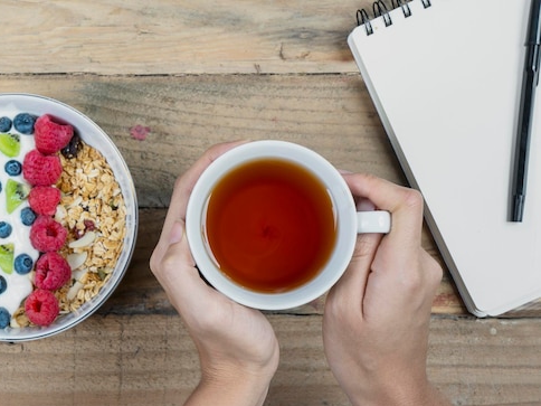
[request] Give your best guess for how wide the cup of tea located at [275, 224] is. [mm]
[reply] 94
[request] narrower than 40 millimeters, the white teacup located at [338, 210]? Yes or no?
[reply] no
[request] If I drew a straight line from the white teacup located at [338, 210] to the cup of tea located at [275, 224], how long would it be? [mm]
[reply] 44
